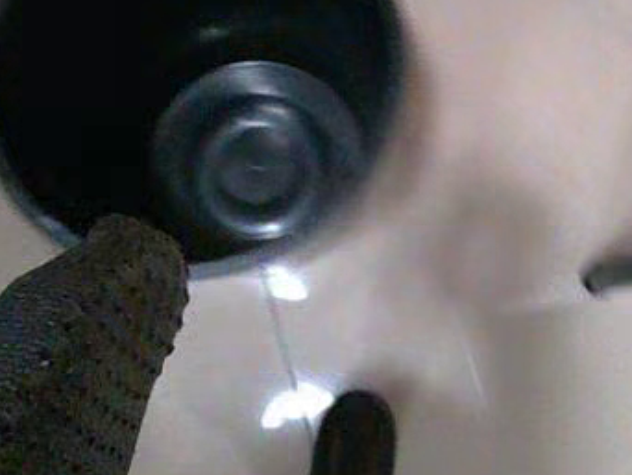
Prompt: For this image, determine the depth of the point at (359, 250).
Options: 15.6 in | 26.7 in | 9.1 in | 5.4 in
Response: 26.7 in

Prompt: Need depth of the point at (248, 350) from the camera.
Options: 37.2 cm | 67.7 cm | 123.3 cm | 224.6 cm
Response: 67.7 cm

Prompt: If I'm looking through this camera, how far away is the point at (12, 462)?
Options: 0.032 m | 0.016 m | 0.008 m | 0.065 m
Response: 0.065 m

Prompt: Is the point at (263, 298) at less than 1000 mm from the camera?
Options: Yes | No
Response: Yes

